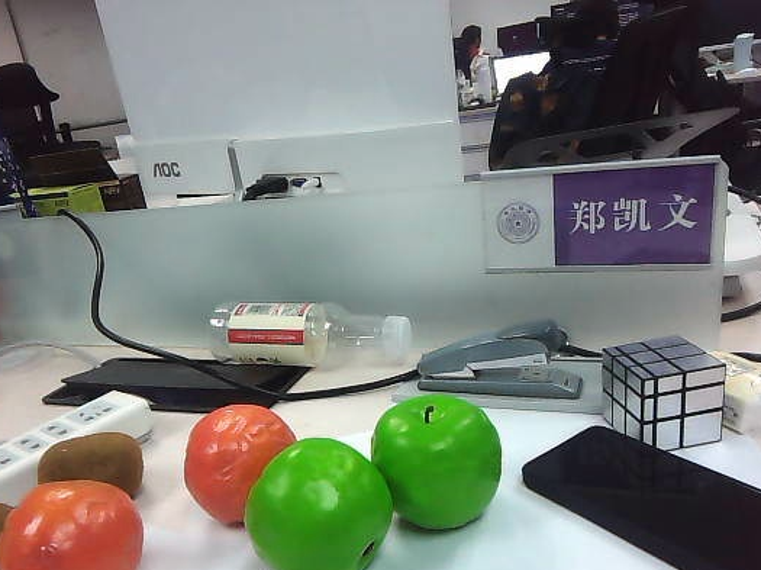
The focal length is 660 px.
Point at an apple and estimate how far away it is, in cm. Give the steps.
Position in the image: (435, 441)
Edges: (412, 399), (469, 521)
Span in the image = sqrt((469 - 412)^2 + (521 - 399)^2) = 135 px
Real span: about 8.0 cm
Distance = focal length * real span / span in the image = 660 * 8.0 / 135 = 39.1 cm
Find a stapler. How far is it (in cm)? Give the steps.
Position in the image: (503, 363)
Edges: (500, 331), (500, 395)
Span in the image = 395 - 331 = 64 px
Real span: about 5.3 cm
Distance = focal length * real span / span in the image = 660 * 5.3 / 64 = 54.7 cm
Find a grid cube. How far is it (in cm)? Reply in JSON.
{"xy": [661, 383], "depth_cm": 42.7}
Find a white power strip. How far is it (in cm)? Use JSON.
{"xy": [0, 475], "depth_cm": 48.2}
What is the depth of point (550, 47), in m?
3.117
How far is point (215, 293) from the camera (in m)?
0.733
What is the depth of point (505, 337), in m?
0.536
